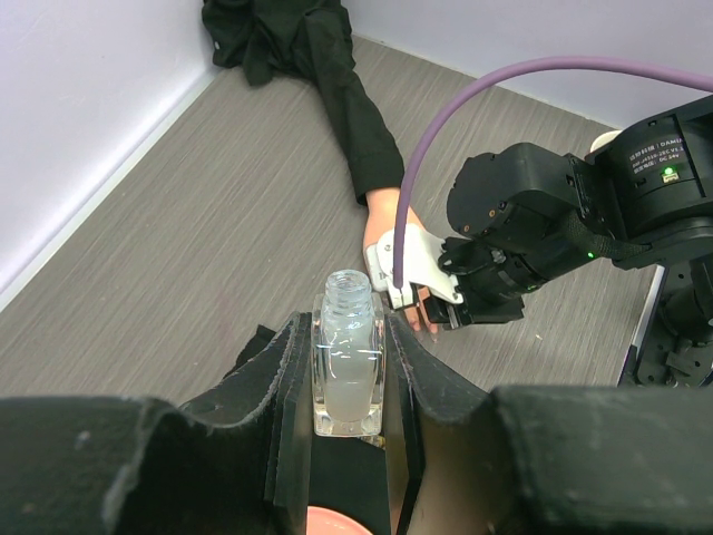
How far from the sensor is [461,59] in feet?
2.28

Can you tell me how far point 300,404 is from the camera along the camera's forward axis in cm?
10.1

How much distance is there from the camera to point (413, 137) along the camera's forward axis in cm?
64.3

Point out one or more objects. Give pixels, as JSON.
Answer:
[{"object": "small clear bottle", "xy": [348, 362]}]

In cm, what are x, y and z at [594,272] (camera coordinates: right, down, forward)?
(29.6, 0.3, 54.4)

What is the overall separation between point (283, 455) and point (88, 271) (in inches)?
23.64

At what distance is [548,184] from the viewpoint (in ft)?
0.84

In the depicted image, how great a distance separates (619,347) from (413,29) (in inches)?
21.86

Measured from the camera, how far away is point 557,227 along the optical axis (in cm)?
27.8

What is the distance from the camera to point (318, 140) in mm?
646

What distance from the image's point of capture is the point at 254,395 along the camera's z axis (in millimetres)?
79

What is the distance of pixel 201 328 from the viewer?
0.53 metres

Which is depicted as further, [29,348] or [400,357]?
[29,348]

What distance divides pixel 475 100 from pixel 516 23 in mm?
114

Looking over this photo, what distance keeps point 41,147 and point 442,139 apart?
0.54 meters

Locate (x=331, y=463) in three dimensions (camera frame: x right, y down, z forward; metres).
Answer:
(-0.027, 0.202, 0.457)

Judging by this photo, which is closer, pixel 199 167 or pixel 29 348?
pixel 29 348

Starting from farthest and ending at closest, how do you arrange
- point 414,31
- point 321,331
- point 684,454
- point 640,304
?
point 414,31 → point 640,304 → point 321,331 → point 684,454
